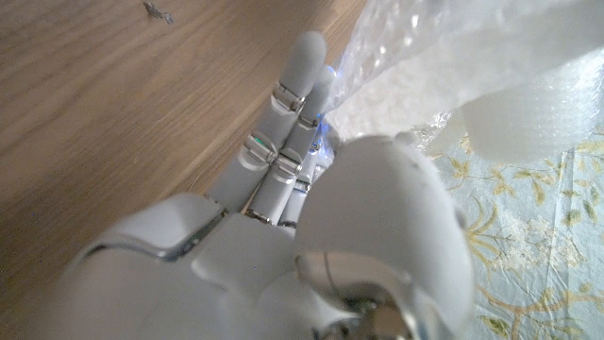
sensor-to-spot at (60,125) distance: 6 inches
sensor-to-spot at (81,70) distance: 6 inches
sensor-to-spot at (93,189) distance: 7 inches
